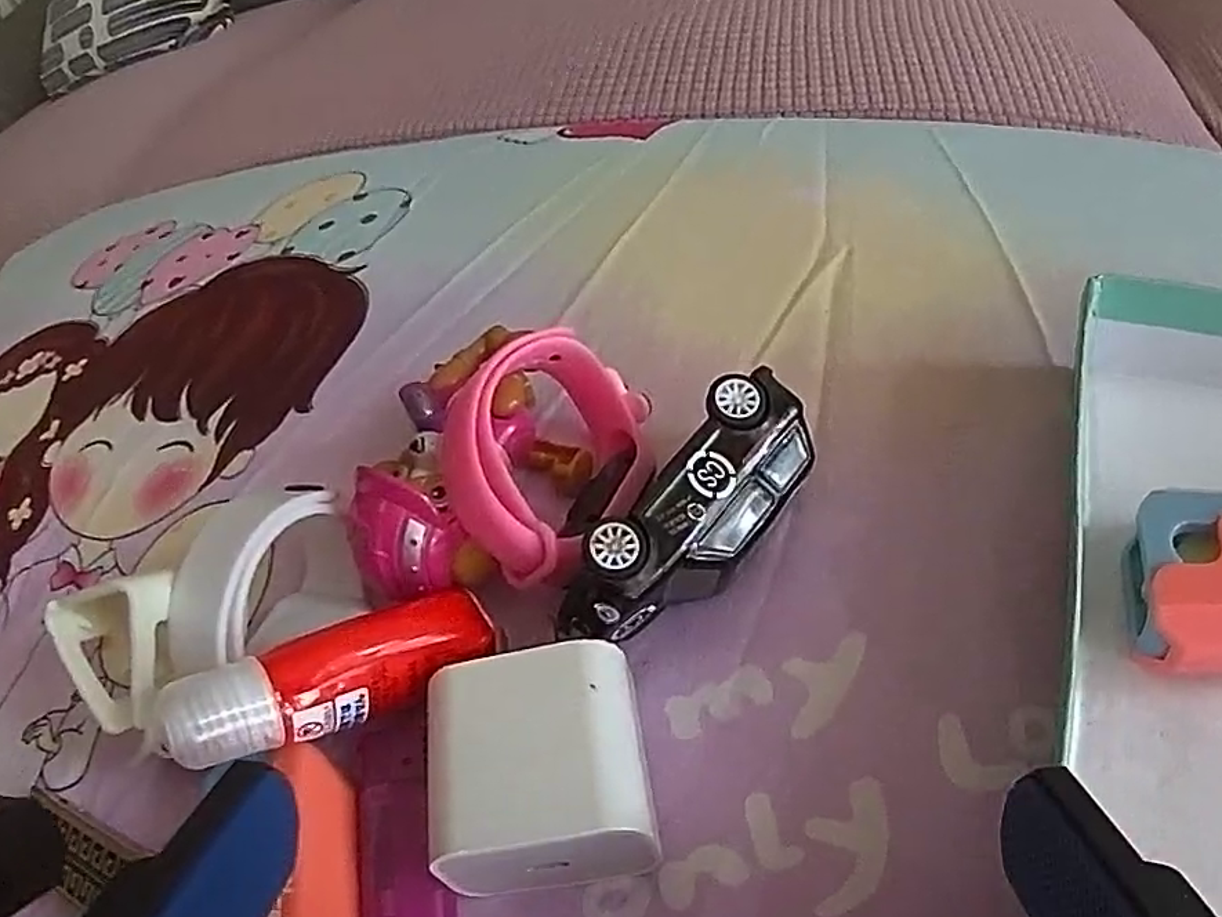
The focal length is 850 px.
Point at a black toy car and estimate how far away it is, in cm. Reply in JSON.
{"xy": [697, 514], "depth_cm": 17.4}
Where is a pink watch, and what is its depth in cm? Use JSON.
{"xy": [546, 445], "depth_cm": 22.2}
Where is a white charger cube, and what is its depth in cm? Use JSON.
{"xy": [539, 769], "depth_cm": 14.8}
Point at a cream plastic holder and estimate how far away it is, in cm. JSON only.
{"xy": [118, 652], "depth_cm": 16.5}
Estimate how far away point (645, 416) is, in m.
0.214
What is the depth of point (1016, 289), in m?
0.228
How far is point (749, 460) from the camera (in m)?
0.179
